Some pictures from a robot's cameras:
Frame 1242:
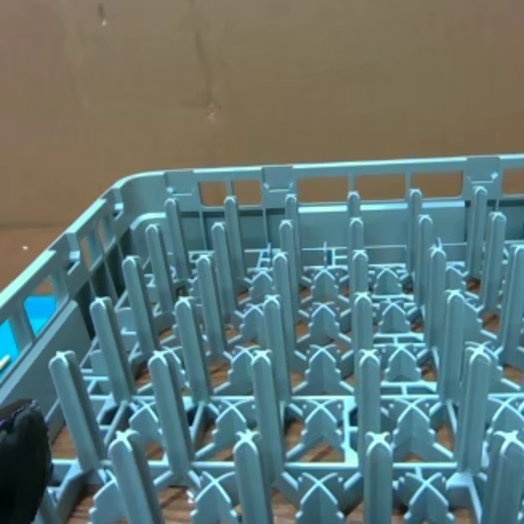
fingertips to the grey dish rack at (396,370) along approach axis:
22.7 cm
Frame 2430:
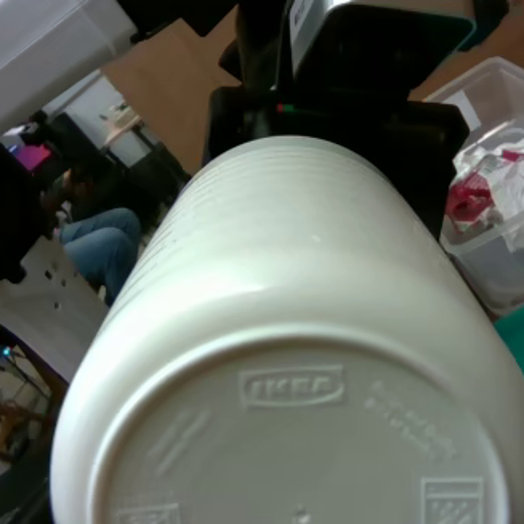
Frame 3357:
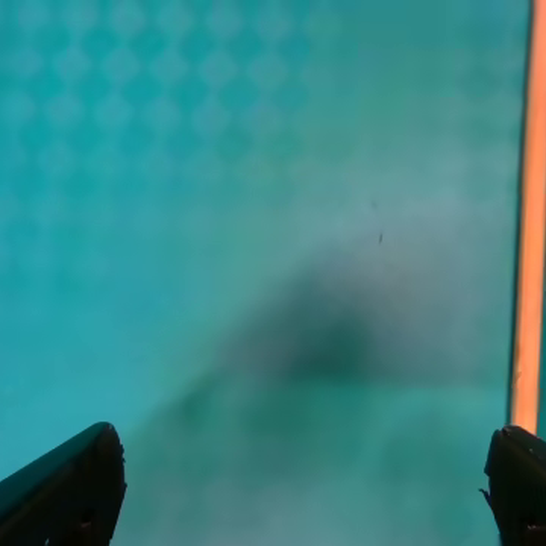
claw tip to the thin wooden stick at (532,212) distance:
10.9 cm
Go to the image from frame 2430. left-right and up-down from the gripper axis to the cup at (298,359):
right: 0.1 cm; up: 2.7 cm
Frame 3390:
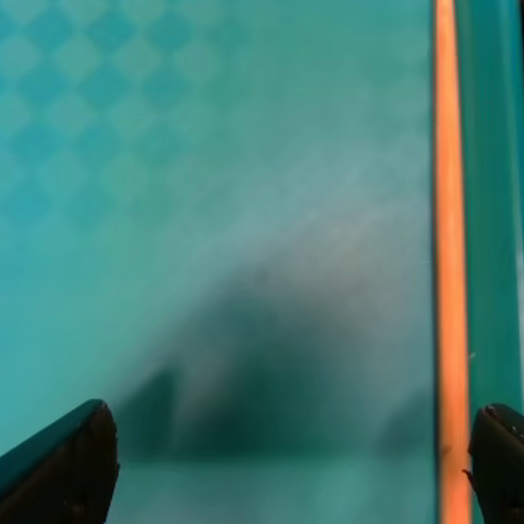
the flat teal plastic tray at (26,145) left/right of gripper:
left
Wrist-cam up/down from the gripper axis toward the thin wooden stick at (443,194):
up
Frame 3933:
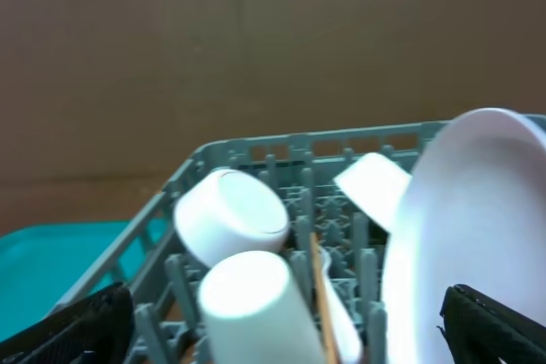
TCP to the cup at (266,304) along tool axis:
6.0 cm
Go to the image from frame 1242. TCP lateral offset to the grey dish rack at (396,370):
right: 7.2 cm
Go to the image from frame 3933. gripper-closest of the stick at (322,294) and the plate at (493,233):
the plate
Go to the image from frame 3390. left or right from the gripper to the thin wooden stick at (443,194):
right
